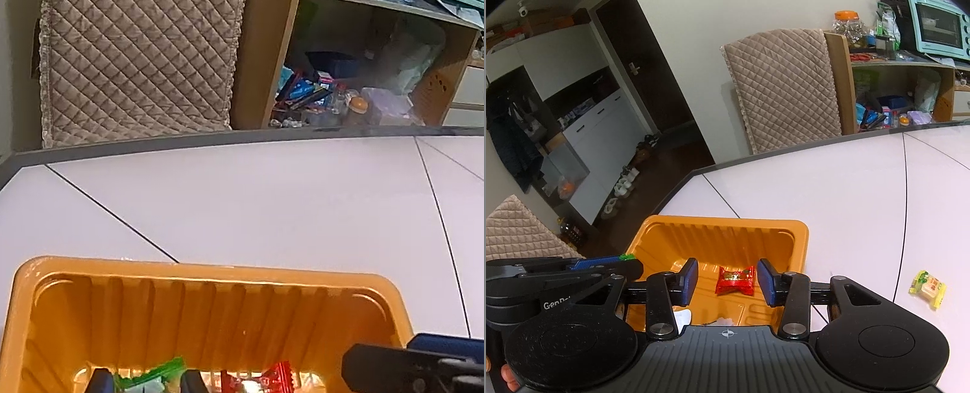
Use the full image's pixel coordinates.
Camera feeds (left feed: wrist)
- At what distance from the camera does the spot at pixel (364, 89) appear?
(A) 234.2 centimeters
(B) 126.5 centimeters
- B
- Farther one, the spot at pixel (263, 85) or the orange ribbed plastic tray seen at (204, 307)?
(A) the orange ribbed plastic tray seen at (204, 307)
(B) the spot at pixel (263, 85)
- B
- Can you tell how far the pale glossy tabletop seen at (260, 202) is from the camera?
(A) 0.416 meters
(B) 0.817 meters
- A
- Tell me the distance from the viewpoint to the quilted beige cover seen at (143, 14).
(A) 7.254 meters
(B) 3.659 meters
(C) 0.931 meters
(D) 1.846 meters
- C
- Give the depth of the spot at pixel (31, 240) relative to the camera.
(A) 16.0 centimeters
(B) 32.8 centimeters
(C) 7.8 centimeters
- B
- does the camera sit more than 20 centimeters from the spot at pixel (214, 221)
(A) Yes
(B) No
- A
